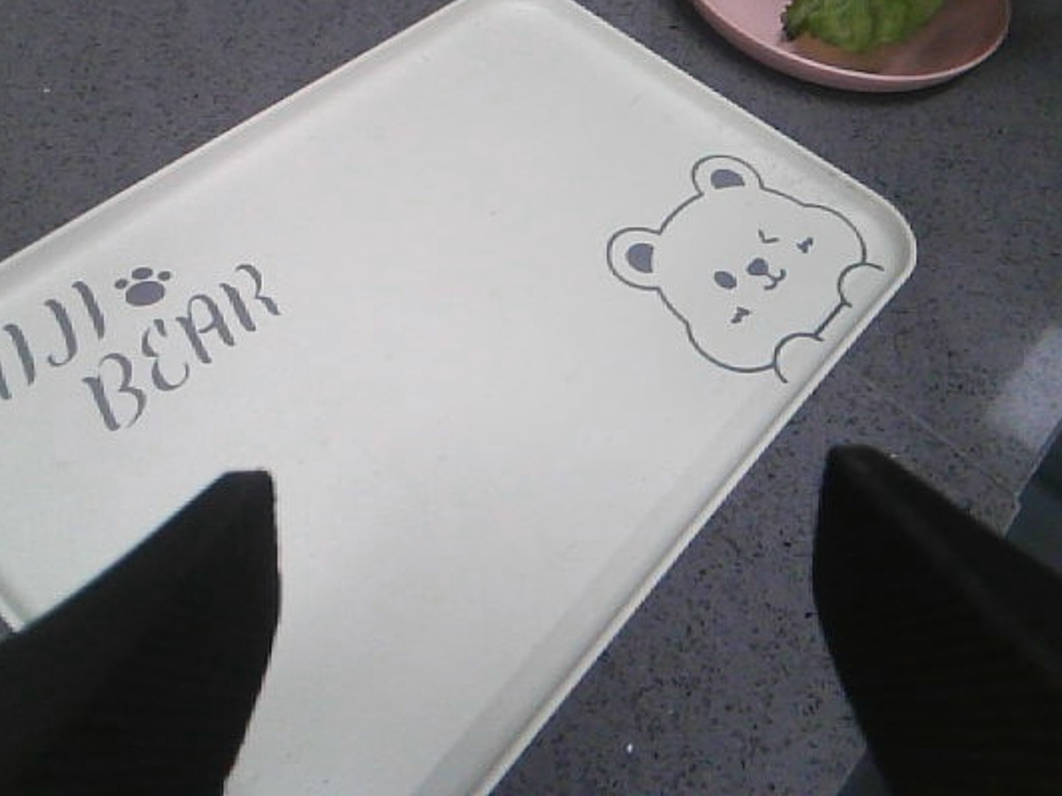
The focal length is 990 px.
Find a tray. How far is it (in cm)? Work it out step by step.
Pixel: (442, 292)
Opposite edges: (157, 176), (654, 579)
Span in the image = √((654 − 157)² + (579 − 176)²) = 640 px
True span ≈ 26.6 cm
Distance = focal length × true span ÷ span in the image = 990 × 26.6 ÷ 640 = 41.1 cm
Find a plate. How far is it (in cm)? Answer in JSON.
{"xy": [967, 32], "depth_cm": 56.9}
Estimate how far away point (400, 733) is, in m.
0.314
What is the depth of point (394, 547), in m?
0.350
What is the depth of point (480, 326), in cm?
41.1
